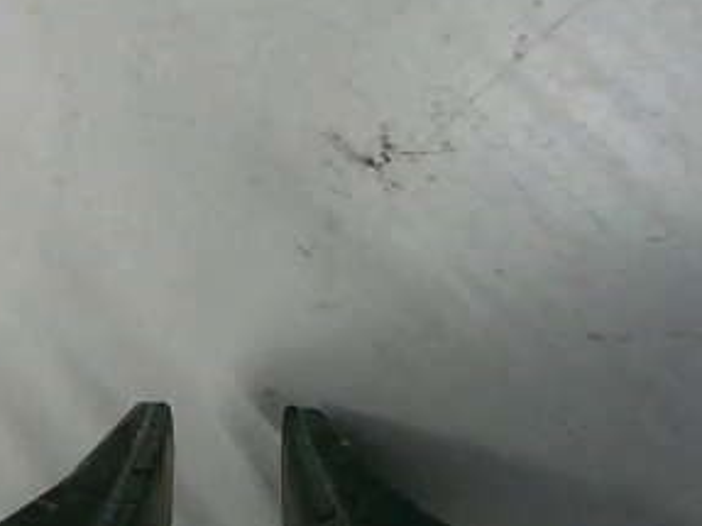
(1) Is distance camera to pixel column 439, row 18 smaller than 30 cm?
(A) No
(B) Yes
Solution: B
(2) What depth does the camera see pixel column 590, row 165 at?
(A) 5.3 cm
(B) 11.1 cm
Solution: B
(3) What's the camera depth reading for pixel column 13, row 426?
(A) 21.1 cm
(B) 10.3 cm
Solution: A
(4) Does the camera see pixel column 446, row 253 from a shorter distance than pixel column 267, row 282?
(A) Yes
(B) No
Solution: A
(5) How far does the camera sit from pixel column 668, row 444?
(A) 11.3 cm
(B) 22.8 cm
Solution: A
(6) What's the camera's distance to pixel column 218, row 260?
(A) 88.4 cm
(B) 27.5 cm
(C) 49.3 cm
(D) 15.3 cm
Solution: D
(7) How far do you reckon pixel column 267, row 282 is from pixel column 590, row 165?
(A) 2.5 cm
(B) 5.5 cm
(C) 26.6 cm
(D) 12.1 cm
Solution: B
(8) So how far is pixel column 218, row 260 from pixel column 668, row 444?
(A) 3.6 cm
(B) 7.3 cm
Solution: B
